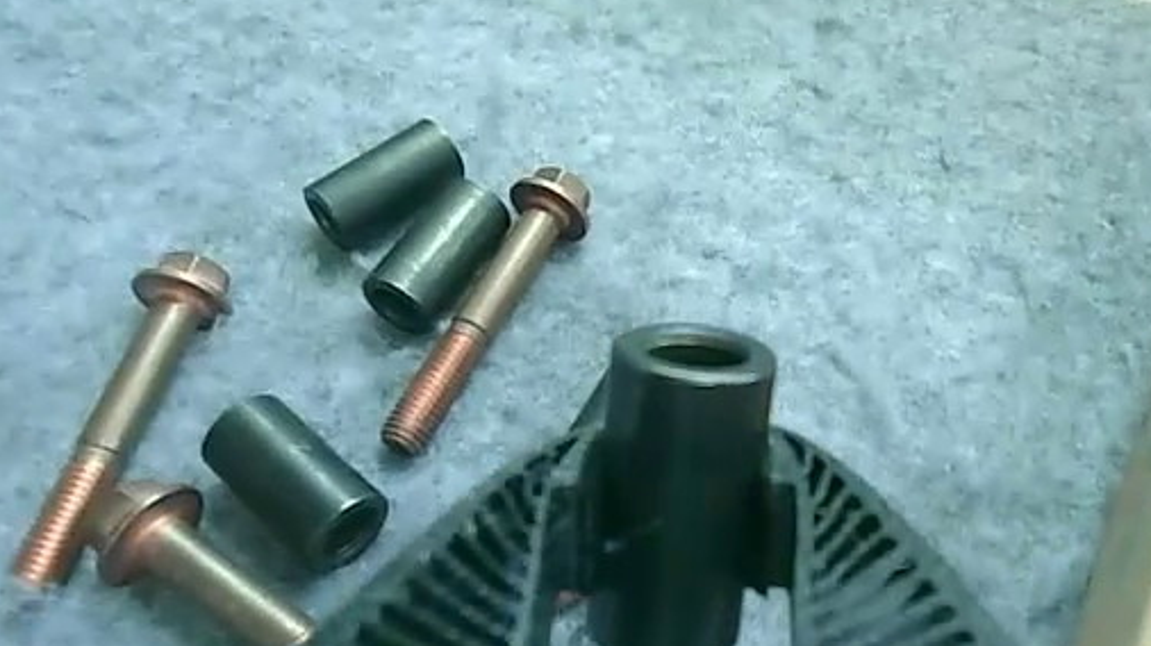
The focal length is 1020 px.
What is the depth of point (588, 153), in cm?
27.1
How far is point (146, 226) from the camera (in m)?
0.245
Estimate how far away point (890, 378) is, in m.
0.231
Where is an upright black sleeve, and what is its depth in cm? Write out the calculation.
Pixel: (676, 499)
Edges: (580, 490), (766, 503)
Size in the image = √((766 − 580)² + (503 − 490)²) = 186 px
Actual size ≈ 2.1 cm
Distance from the camera = focal length × actual size / size in the image = 1020 × 2.1 / 186 = 11.5 cm
